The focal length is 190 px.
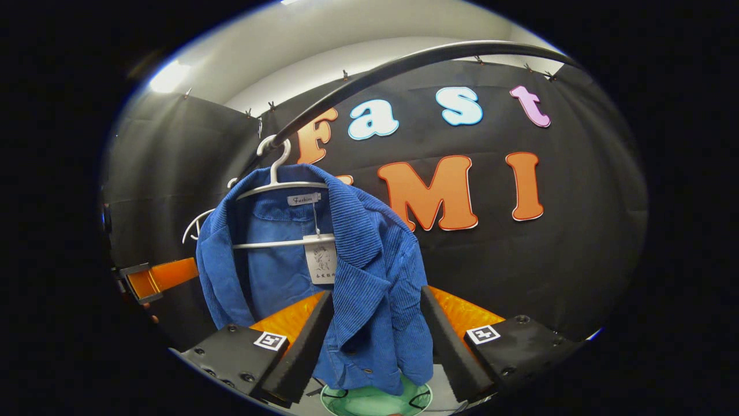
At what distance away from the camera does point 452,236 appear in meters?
0.670

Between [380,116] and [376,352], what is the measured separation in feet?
3.139

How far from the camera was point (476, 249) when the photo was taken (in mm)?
639

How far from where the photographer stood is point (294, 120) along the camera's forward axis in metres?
0.199

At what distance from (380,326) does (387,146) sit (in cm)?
74.5

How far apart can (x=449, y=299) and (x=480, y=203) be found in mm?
640

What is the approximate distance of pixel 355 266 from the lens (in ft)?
0.775

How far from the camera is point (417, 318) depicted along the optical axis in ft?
0.863

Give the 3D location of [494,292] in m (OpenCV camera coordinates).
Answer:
(0.547, 0.400, 0.611)

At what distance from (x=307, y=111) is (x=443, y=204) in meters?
0.619

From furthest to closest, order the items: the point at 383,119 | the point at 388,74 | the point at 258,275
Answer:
the point at 383,119, the point at 258,275, the point at 388,74

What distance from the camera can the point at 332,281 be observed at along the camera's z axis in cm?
28.3

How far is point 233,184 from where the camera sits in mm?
519

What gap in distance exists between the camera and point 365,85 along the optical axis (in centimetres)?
14.4

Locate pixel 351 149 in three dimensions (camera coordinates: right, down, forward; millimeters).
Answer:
(-88, -334, 811)

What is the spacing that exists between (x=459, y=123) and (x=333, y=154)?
1.991 feet

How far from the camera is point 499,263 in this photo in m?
0.606

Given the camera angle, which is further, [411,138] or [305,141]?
[305,141]

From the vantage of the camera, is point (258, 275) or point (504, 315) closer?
point (258, 275)

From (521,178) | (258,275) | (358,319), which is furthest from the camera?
(521,178)

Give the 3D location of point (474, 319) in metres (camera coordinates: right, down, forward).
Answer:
(0.063, 0.074, 0.082)

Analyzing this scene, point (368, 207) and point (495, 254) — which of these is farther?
point (495, 254)

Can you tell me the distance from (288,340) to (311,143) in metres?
0.992
